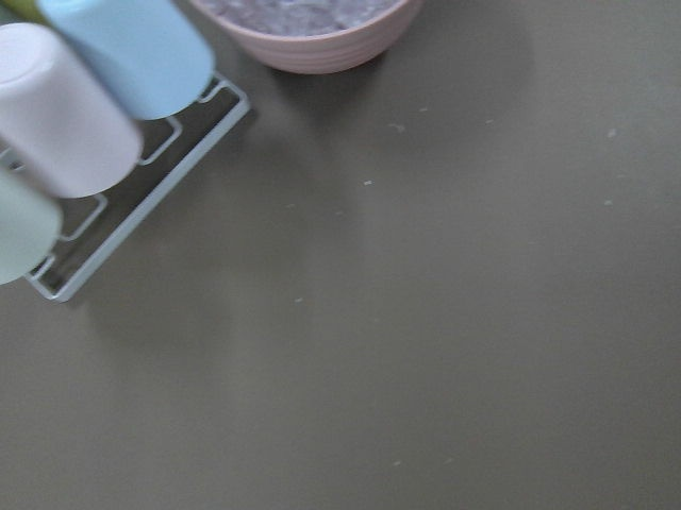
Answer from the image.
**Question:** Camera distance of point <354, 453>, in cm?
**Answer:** 31.6

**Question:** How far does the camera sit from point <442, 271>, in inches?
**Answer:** 13.1

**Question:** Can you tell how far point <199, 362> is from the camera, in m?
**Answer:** 0.339

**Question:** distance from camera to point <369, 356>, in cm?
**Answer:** 32.7

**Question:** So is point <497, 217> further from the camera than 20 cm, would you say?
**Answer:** Yes.

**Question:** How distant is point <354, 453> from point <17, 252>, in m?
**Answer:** 0.230

